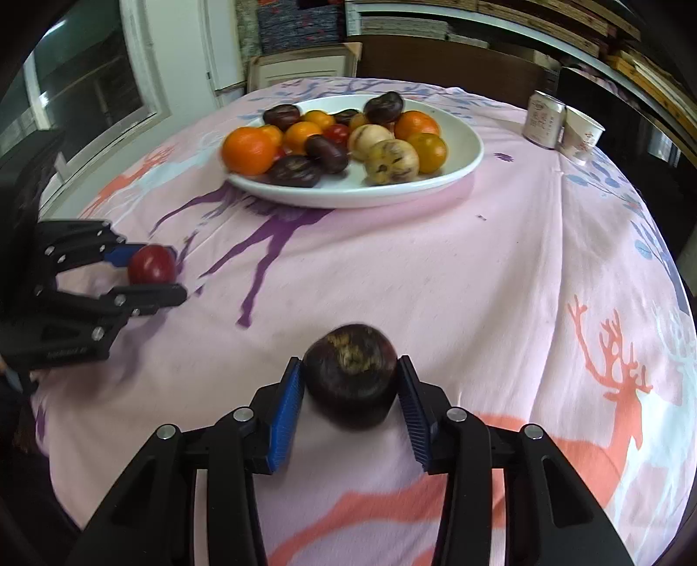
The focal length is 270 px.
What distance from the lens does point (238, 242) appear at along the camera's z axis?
0.186 metres

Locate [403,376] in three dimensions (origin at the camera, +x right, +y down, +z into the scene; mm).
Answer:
(22, 32, 104)

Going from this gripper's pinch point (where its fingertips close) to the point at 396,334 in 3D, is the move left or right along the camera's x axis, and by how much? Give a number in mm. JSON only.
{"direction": "right", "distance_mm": 23}

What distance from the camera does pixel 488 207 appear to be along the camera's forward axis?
0.196 metres

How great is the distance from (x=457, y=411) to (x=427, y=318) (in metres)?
0.070

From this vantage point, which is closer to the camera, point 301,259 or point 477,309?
point 477,309

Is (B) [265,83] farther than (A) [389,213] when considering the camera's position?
Yes

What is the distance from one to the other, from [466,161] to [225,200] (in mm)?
216

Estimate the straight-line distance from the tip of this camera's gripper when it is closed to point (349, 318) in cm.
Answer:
3.0

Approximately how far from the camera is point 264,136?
16.9 cm

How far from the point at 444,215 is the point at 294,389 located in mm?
162

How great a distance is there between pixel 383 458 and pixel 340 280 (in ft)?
0.334

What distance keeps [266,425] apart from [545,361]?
14.3cm

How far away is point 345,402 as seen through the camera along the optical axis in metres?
0.100

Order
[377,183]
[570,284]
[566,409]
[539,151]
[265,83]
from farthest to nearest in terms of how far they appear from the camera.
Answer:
[265,83] > [539,151] > [377,183] > [570,284] > [566,409]

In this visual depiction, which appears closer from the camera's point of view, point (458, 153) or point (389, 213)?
point (389, 213)

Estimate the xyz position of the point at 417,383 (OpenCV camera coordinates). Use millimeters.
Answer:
(26, 33, 96)

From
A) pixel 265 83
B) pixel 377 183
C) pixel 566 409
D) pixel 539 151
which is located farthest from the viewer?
pixel 265 83

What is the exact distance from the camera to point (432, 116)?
261 millimetres

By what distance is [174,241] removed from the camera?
7.64 inches

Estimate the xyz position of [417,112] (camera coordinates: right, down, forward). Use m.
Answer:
(0.064, -0.176, 0.208)

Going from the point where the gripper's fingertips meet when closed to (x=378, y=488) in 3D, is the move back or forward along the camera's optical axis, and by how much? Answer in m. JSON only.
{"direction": "back", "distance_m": 0.038}

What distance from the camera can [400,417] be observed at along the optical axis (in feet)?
0.361

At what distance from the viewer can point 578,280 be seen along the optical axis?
146mm

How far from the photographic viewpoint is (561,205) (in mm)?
201

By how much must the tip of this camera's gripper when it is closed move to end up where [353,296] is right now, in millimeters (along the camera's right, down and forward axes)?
(1, -37, 24)

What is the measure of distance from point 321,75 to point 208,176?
1160 millimetres
